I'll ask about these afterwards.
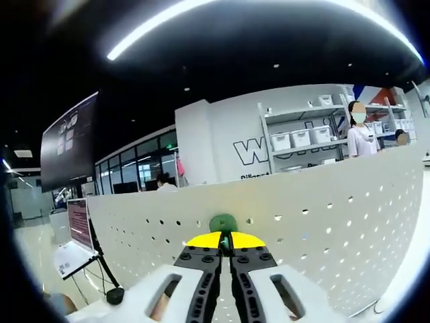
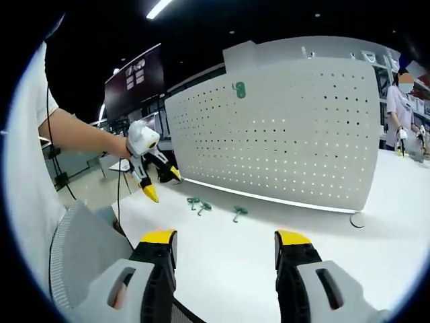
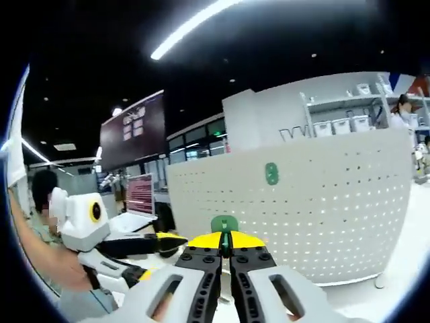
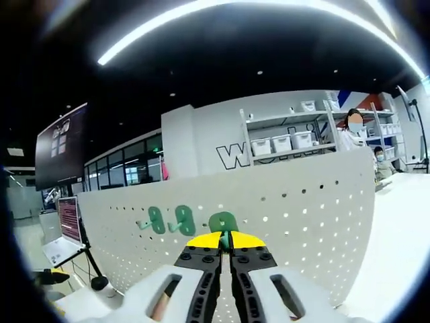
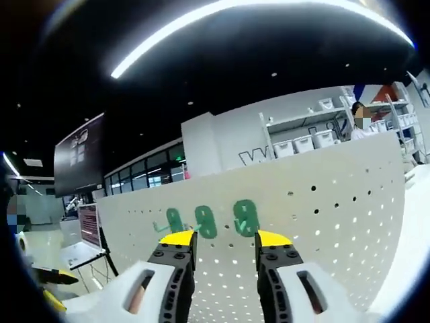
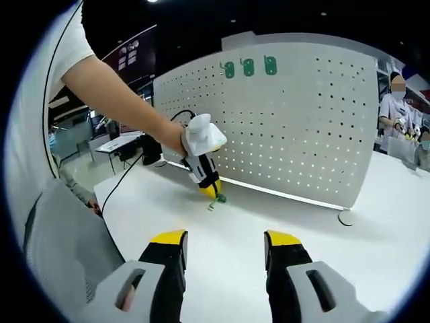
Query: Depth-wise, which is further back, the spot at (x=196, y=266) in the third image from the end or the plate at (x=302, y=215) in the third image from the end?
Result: It's the plate at (x=302, y=215) in the third image from the end.
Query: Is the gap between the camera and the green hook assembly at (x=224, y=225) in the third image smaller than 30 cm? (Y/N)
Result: Y
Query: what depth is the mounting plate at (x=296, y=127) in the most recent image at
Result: Maybe 26.6 cm.
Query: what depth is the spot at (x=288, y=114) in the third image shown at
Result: The camera is 247.9 cm from the spot at (x=288, y=114) in the third image shown.
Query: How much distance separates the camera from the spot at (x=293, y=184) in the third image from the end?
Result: That's 15.2 cm.
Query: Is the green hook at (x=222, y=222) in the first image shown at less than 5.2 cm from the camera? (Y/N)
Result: N
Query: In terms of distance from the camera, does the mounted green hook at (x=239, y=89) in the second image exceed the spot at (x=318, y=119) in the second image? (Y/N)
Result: Y
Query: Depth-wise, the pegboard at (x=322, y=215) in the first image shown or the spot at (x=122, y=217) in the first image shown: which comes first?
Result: The pegboard at (x=322, y=215) in the first image shown is closer.
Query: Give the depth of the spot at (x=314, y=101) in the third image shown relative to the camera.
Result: Depth: 167.8 cm.
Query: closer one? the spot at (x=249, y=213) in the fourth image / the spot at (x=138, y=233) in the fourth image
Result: Going with the spot at (x=249, y=213) in the fourth image.
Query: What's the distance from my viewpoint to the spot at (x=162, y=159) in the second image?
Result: Maybe 39.0 cm.
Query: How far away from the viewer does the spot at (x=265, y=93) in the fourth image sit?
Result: Maybe 263.3 cm.
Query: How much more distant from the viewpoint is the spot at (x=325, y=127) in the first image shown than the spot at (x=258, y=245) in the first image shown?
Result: Close to 163.5 cm.
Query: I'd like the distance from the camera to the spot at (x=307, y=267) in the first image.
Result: 10.3 cm, roughly.
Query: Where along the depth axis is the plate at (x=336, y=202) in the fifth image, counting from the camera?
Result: Looks like 11.4 cm.
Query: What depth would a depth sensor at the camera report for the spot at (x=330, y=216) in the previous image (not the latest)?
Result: Depth: 11.5 cm.
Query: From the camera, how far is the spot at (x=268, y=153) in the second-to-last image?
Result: Maybe 253.5 cm.
